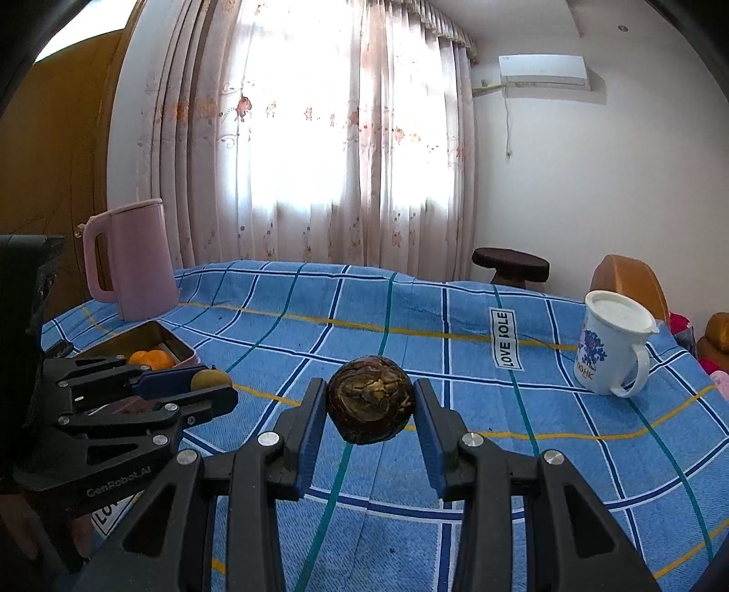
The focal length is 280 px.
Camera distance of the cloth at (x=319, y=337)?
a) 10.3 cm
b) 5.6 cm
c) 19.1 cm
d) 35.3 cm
d
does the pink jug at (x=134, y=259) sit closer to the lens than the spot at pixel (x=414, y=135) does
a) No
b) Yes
b
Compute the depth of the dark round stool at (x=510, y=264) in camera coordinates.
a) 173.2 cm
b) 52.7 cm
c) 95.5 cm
a
